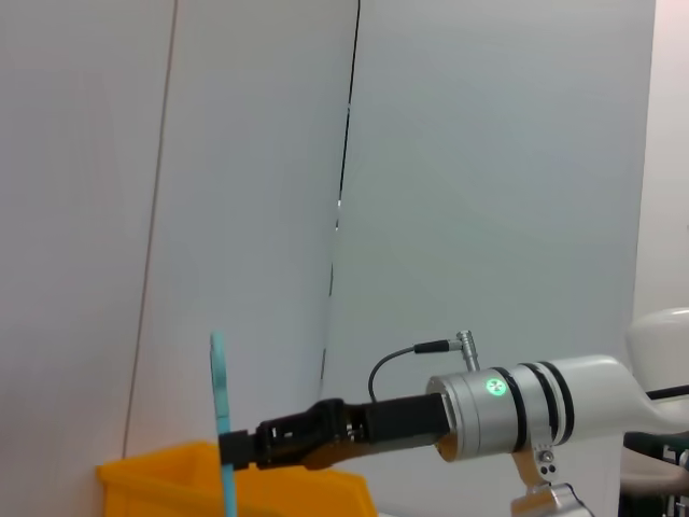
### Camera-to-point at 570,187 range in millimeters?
roughly 843 mm

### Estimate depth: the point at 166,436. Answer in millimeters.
roughly 631 mm

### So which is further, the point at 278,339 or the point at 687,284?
the point at 687,284

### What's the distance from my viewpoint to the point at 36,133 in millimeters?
roughly 463 mm

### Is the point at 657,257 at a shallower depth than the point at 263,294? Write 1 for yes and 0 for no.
0

